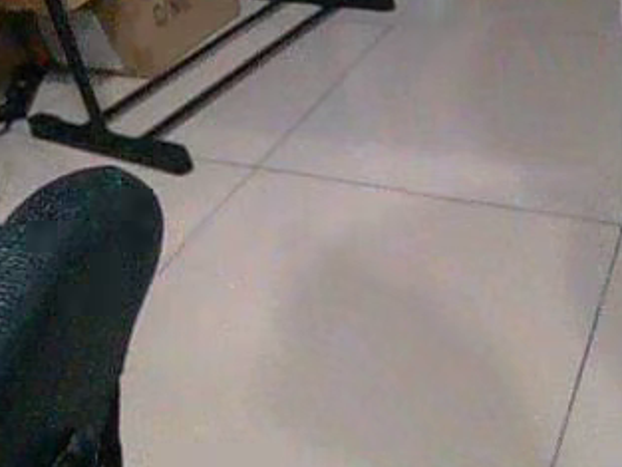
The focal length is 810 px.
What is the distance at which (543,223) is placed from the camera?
1.025 metres

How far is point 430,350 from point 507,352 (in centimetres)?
8.3

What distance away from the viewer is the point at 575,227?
3.310 feet

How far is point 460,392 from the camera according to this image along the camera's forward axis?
856mm

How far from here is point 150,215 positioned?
0.325 feet

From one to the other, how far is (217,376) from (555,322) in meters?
0.378

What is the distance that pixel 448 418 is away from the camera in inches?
32.85

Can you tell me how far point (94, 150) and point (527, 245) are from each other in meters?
0.725

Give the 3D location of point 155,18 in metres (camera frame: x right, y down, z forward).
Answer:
(-0.286, -0.399, 1.497)

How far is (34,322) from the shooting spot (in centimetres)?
6.9

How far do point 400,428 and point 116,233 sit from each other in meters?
0.785

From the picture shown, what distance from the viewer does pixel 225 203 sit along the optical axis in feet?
3.859

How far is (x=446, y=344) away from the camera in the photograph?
0.903 meters

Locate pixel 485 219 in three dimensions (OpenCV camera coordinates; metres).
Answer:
(0.228, -0.019, 1.048)

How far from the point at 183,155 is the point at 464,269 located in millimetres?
487

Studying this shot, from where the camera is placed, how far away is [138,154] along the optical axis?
1.287 m

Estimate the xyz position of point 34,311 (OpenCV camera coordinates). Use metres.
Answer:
(-0.023, 0.006, 0.070)

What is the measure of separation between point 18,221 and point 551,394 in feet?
2.685
